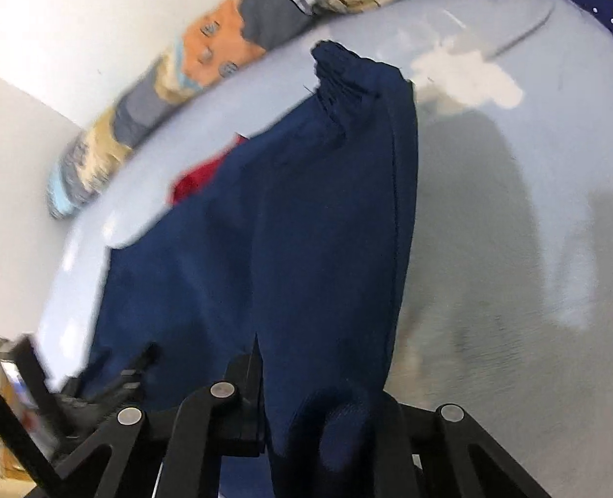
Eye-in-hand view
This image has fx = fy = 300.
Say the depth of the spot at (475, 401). Estimated at 136 millimeters.
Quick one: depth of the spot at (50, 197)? The camera is 863 millimeters from the spot at (50, 197).
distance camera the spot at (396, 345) Looks like 177 millimeters.
